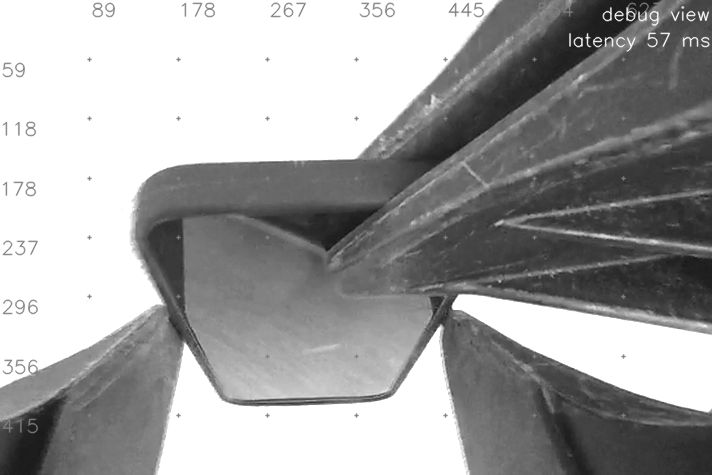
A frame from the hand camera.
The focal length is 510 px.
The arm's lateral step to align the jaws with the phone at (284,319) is 0.3 inches left.
